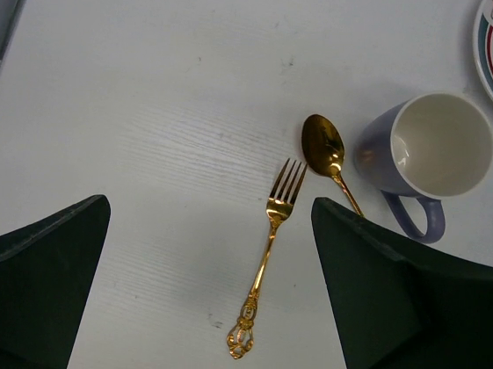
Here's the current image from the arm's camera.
If you sort the mug @ (426, 151) and the spoon @ (321, 141) by x ascending, which is at index 0, the spoon @ (321, 141) or the mug @ (426, 151)? the spoon
Rotating the picture 90 degrees counterclockwise, which would sit farther right, the gold fork @ (280, 204) or the spoon @ (321, 141)? the gold fork
If the aim is to nudge the mug @ (426, 151) so it ends up nearer the gold fork @ (280, 204), should the gripper contact the mug @ (426, 151) on its left or right side from the camera's perspective? right
Suppose I mirror this picture across its vertical axis. Would the spoon @ (321, 141) then appear on the left or right? left
